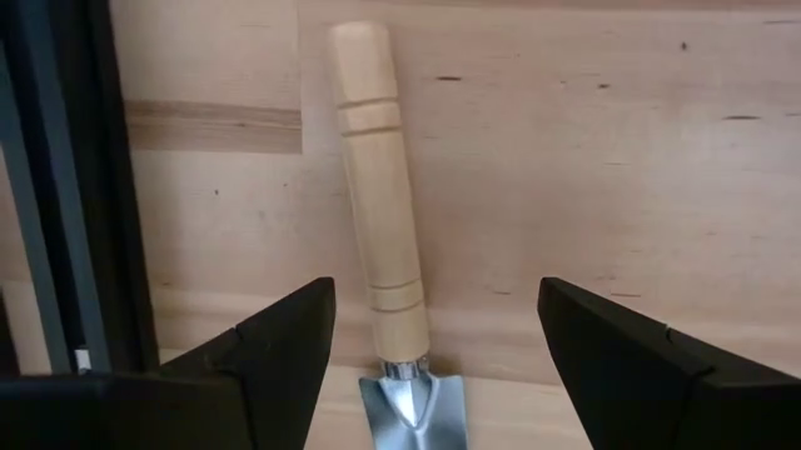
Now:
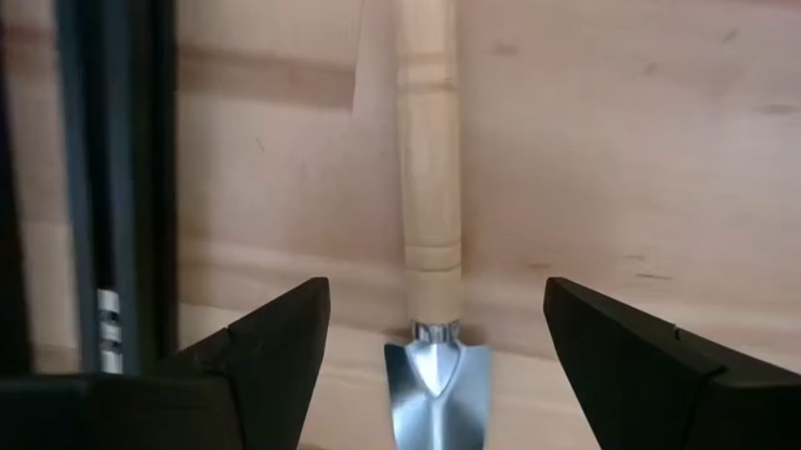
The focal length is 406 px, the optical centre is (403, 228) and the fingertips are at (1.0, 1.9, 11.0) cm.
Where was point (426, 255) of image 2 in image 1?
[388, 295]
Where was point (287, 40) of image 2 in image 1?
[230, 90]
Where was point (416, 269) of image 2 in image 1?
[379, 309]
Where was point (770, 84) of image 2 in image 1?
[733, 94]
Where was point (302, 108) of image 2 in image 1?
[252, 154]
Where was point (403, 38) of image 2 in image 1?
[339, 87]
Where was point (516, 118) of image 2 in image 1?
[467, 148]
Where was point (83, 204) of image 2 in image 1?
[42, 254]
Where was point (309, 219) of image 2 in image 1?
[273, 262]
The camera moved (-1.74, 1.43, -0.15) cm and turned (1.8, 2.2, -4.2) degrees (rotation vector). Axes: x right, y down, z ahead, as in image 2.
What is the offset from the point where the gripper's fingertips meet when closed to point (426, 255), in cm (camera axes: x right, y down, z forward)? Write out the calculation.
In image 1: (388, 295)
Lens distortion: small
Corrected for the turn = (388, 295) rotated by (-1.8, -2.2, 4.2) degrees = (367, 306)
Shift in x = 367 − 426 = -59 px
Pixels from centre = 367 − 403 = -36 px
Depth = (focal length × move right − pixels from centre × move ahead) ÷ shift = (406 × (-1.74) − (-36) × (-0.15)) ÷ (-59) = (-706.44 − 5.4) ÷ (-59) = -711.84 ÷ (-59) = 12.1 cm
Right of the camera = (x − centre x) × depth ÷ focal length = (426 − 403) × 12.1 ÷ 406 = 0.7 cm
Down from the camera = (y − centre y) × depth ÷ focal length = (255 − 228) × 12.1 ÷ 406 = 0.8 cm
From the fingertips = (right, down, depth) − fingertips = (0.7, 0.8, 12.1) − (1.0, 1.9, 11.0) = (-0.3, -1.1, 1.1) cm
Would closing now pinch that exact spot? maybe
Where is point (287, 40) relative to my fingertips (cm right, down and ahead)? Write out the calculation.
In image 1: (230, 90)
Lens distortion: small
Corrected for the turn = (230, 90) rotated by (-1.8, -2.2, 4.2) degrees = (224, 89)
Shift in x = 224 − 287 = -63 px
Pixels from centre = 224 − 403 = -179 px
Depth = (focal length × move right − pixels from centre × move ahead) ÷ shift = (406 × (-1.74) − (-179) × (-0.15)) ÷ (-63) = (-706.44 − 26.85) ÷ (-63) = -733.29 ÷ (-63) = 11.6 cm
Right of the camera = (x − centre x) × depth ÷ focal length = (287 − 403) × 11.6 ÷ 406 = -3.3 cm
Down from the camera = (y − centre y) × depth ÷ focal length = (40 − 228) × 11.6 ÷ 406 = -5.4 cm
From the fingertips = (right, down, depth) − fingertips = (-3.3, -5.4, 11.6) − (1.0, 1.9, 11.0) = (-4.3, -7.3, 0.6) cm
Would closing now pinch that exact spot? no
